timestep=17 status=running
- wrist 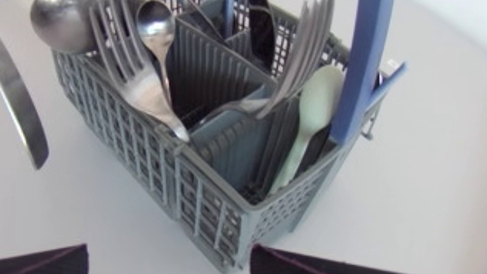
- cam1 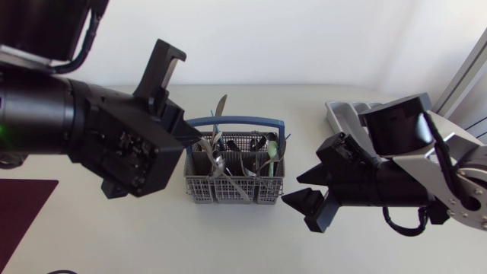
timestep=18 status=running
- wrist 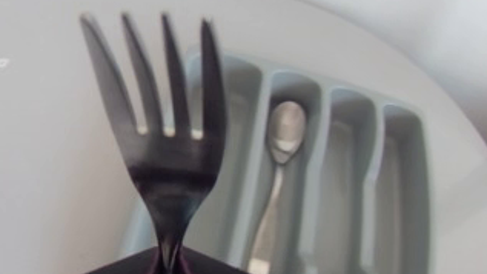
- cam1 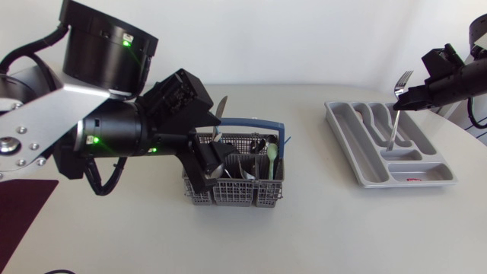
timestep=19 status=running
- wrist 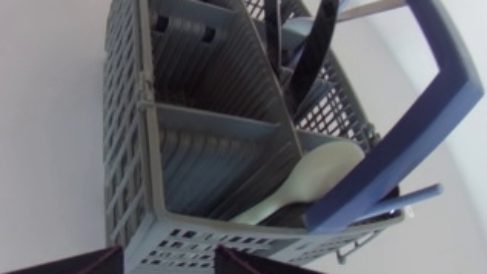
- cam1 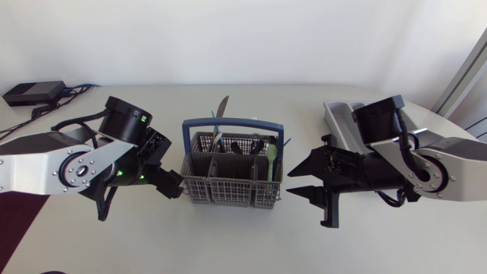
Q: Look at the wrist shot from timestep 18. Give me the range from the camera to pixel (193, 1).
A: 20.0 in or so.
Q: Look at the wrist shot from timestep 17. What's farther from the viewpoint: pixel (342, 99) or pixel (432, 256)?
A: Looks like pixel (432, 256).
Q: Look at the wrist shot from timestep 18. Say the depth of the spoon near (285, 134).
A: I'd say 14.5 in.
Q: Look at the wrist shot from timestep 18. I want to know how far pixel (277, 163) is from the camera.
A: Estimated at 14.3 in.
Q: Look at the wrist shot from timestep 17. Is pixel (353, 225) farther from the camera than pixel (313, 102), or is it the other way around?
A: That would be pixel (353, 225).
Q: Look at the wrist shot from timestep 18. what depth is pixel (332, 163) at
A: Roughly 14.7 in from the viewpoint.
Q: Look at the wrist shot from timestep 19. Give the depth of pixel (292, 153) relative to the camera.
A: That's 7.0 in.
